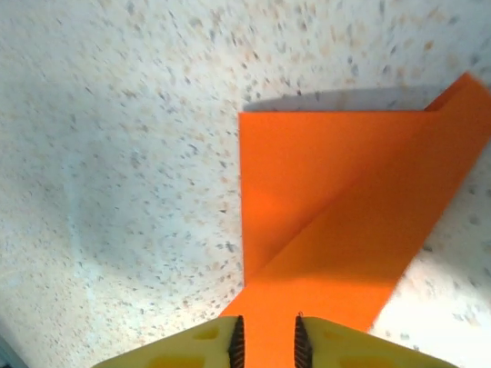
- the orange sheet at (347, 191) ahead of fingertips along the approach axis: 3.2cm.
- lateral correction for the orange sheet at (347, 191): Right.
